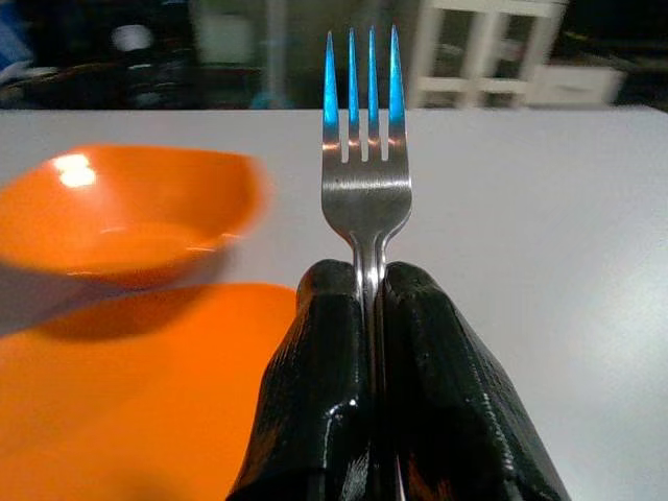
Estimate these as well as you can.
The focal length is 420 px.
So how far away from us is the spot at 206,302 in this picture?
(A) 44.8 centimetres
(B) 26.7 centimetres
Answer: B
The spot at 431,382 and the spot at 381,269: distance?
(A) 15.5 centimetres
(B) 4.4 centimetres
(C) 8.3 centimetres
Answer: B
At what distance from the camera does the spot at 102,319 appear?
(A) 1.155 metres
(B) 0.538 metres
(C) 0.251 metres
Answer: C
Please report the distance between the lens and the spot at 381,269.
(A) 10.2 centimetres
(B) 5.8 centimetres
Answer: A
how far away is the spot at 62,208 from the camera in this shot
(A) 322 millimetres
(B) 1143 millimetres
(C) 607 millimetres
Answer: A
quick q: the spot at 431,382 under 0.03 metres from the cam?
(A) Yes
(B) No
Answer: B
